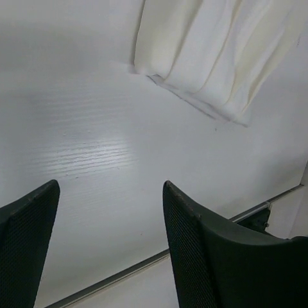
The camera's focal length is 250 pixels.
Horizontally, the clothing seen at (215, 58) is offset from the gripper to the right.
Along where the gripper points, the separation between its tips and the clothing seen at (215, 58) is 18 cm.
